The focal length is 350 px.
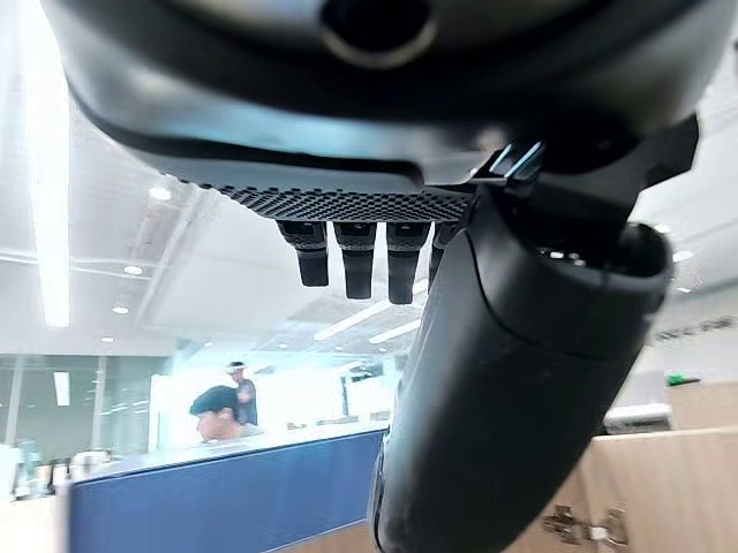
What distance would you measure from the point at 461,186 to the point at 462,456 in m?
0.06

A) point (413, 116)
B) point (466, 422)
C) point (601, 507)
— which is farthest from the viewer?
point (601, 507)

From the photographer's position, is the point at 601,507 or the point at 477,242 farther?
the point at 601,507

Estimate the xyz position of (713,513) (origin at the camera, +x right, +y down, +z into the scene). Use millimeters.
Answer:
(375, 256, 394)

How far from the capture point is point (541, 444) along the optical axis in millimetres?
68

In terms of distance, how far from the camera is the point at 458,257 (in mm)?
67

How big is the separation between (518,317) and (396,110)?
0.129 feet

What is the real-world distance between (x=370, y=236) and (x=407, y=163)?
70 mm

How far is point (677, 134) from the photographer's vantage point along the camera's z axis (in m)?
0.05

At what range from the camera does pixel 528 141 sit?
0.06 metres

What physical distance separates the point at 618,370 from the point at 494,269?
1.09 inches

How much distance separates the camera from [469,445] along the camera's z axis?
0.240ft

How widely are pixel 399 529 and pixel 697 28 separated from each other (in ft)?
0.35

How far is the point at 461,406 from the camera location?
7.2 cm

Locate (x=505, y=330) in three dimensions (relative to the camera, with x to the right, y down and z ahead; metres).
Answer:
(0.022, 0.007, 0.063)

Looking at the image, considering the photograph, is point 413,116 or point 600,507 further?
point 600,507

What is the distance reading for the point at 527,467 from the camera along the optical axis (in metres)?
0.07

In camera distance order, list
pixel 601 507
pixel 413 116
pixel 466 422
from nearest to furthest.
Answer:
1. pixel 413 116
2. pixel 466 422
3. pixel 601 507

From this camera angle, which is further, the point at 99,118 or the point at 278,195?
the point at 278,195

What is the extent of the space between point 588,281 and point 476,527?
0.06 m

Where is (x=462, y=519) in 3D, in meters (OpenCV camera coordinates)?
(0.017, 0.051, 0.078)

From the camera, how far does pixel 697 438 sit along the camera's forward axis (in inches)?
16.54

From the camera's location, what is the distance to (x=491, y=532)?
0.08 metres
